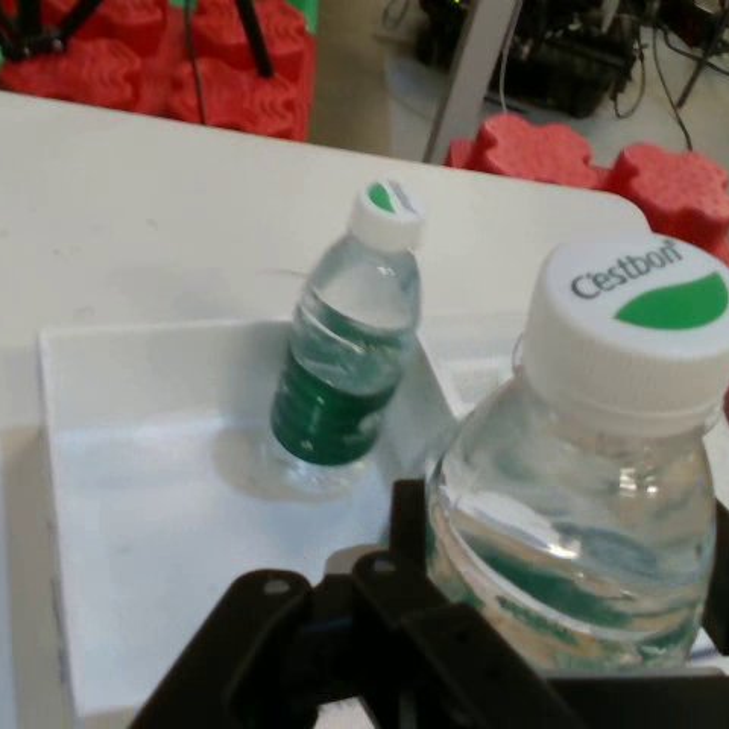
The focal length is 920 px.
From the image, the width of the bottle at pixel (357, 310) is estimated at 5.7 centimetres.
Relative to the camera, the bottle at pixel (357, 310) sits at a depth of 40.4 centimetres.
